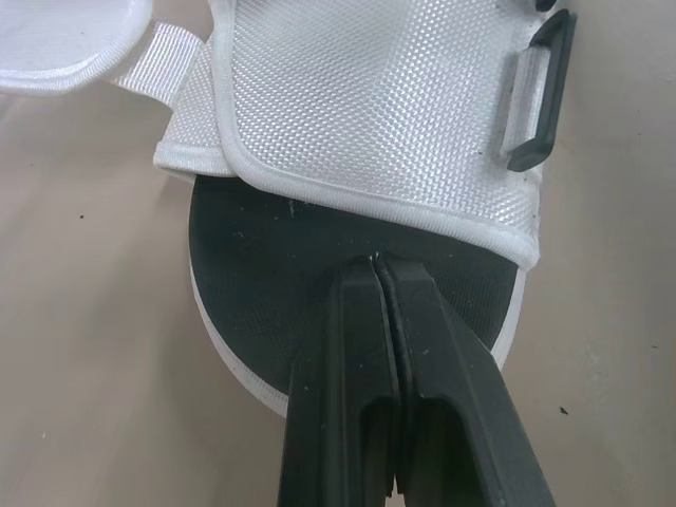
Which one is more in the foreground, the spot at pixel 383,323 or the spot at pixel 568,19?
Answer:
The spot at pixel 383,323
Using depth, how far is the spot at pixel 600,411 from the spot at pixel 396,336?
Answer:
0.093 meters
Depth of the spot at pixel 294,314 from the viewer?
Answer:
0.098 meters
At what distance from the camera does the spot at pixel 396,336 appear?
Answer:
0.064 meters
Please determine how far apart the spot at pixel 279,26 and the spot at pixel 471,53 are.
Answer:
0.050 meters
Depth estimate for the spot at pixel 600,411, please.
Answer:
0.119 meters
